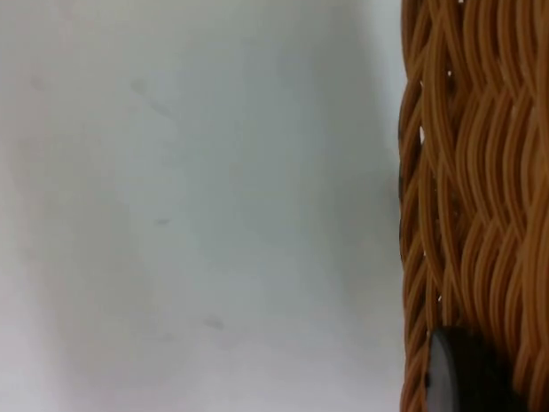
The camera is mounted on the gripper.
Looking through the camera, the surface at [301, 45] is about 33 cm away.
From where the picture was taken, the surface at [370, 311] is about 33 cm away.
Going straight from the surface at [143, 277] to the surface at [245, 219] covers 6 cm.
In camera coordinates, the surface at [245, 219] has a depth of 30 cm.
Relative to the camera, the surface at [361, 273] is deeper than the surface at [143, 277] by 6 cm.
